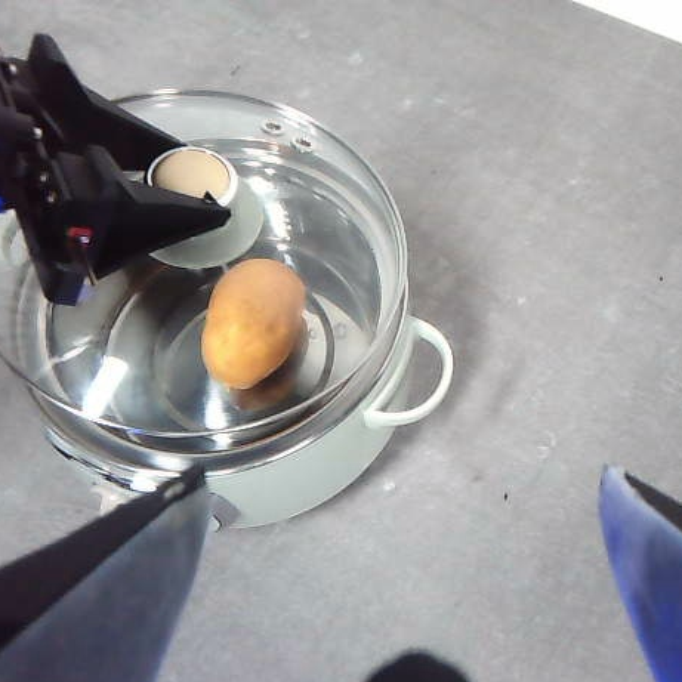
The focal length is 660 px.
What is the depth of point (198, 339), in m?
0.495
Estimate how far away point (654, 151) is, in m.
0.637
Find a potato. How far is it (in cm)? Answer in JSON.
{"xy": [255, 309], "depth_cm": 42.8}
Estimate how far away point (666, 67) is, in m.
0.688
